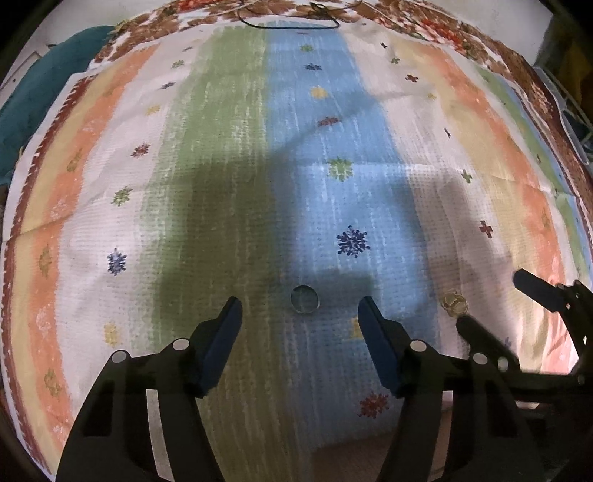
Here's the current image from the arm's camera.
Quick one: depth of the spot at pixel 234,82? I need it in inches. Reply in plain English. Looks like 8 inches.
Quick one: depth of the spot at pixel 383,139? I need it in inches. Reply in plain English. Looks like 7 inches.
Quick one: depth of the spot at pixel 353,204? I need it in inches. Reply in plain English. Looks like 6 inches.
